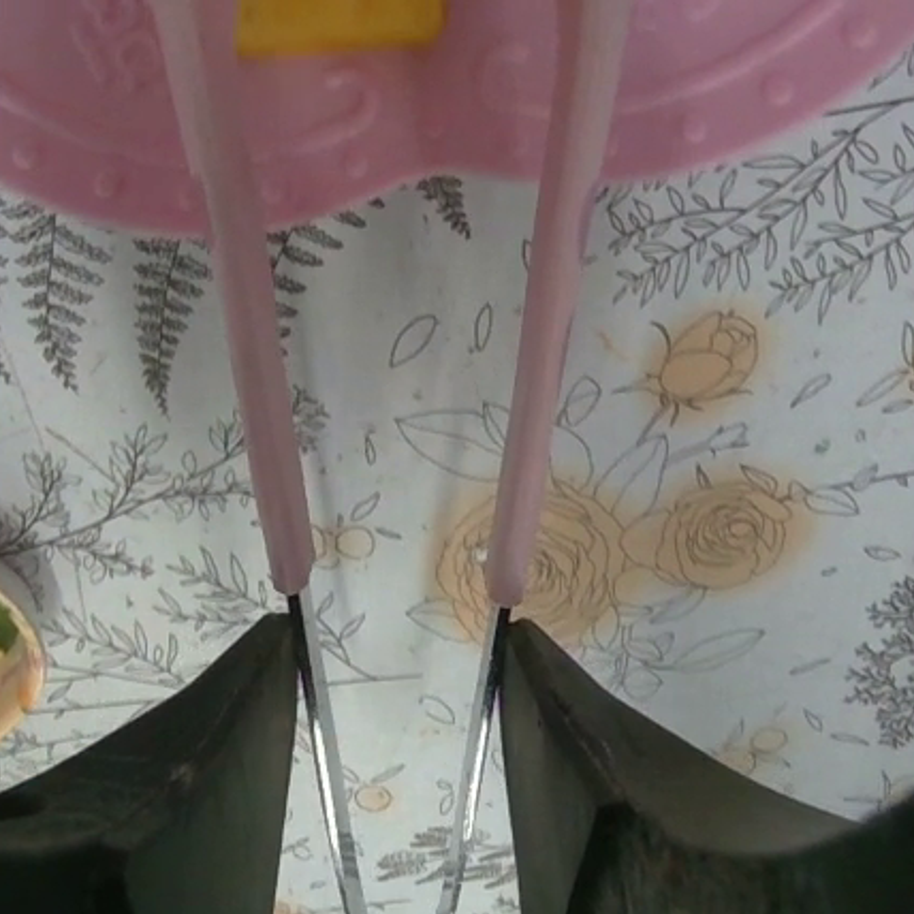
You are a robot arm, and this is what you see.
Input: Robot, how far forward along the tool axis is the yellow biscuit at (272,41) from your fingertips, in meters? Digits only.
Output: 0.046
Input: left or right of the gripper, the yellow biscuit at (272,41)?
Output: left
